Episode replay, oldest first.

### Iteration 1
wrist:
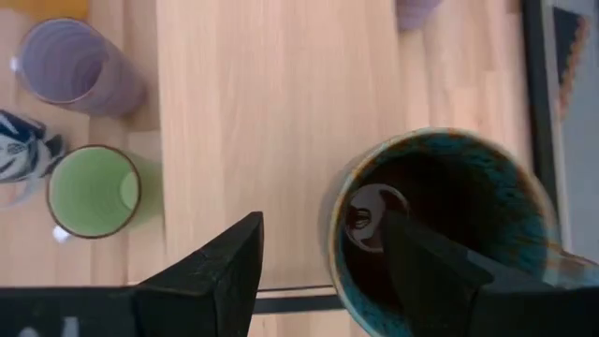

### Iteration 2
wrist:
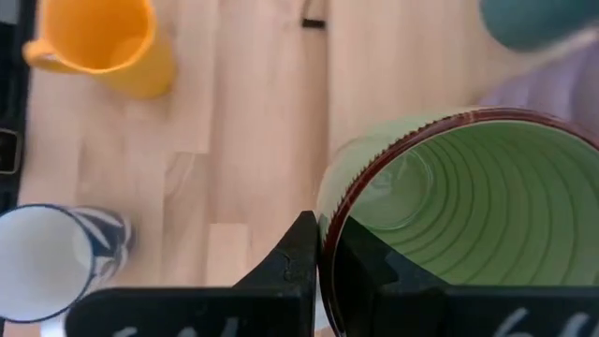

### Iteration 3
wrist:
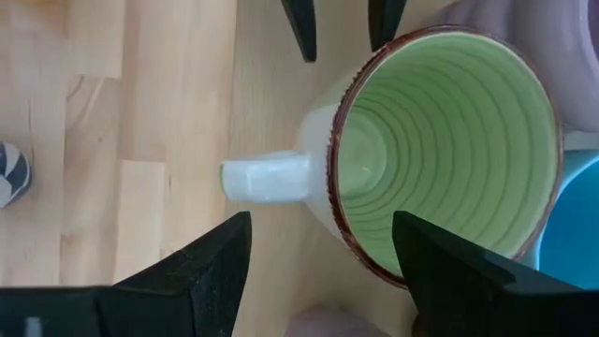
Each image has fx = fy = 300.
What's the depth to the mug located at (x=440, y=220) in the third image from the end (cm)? 19.7 centimeters
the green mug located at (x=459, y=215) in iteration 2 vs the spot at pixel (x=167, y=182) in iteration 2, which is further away The spot at pixel (x=167, y=182) in iteration 2
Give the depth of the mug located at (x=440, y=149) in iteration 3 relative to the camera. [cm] 15.5 centimeters
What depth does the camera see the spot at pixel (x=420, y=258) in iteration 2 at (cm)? 13.9 centimeters
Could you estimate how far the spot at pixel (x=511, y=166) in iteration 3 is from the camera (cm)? 12.8 centimeters
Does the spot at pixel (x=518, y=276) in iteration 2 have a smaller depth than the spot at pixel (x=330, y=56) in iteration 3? Yes
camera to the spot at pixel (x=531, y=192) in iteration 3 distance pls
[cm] 12.0 centimeters
